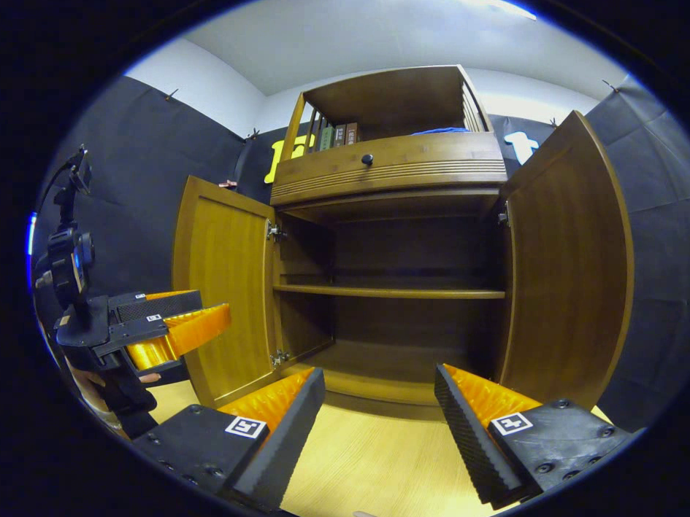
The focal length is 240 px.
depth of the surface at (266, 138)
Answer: 117.2cm
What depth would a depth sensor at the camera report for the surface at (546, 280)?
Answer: 21.7cm
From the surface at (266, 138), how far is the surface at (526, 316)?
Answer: 149.2cm
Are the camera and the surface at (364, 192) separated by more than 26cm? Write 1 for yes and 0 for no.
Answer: 1
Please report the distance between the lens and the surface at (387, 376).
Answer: 54.1cm
